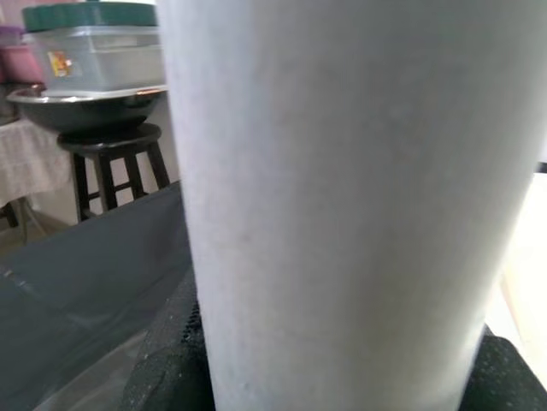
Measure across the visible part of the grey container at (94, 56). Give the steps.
Real size ≈ 14.4 cm
Edges: (91, 26), (98, 90)
Size in pixels = √((98 - 91)² + (90 - 26)²) = 64 px
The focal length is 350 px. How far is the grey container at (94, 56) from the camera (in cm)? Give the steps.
Depth = focal length × real size / size in pixels = 350 × 14.4 / 64 = 78.8 cm
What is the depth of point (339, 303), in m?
0.05
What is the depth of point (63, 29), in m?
0.82
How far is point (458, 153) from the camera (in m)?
0.04
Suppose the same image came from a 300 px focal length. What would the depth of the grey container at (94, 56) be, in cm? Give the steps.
Depth = focal length × real size / size in pixels = 300 × 14.4 / 64 = 67.5 cm
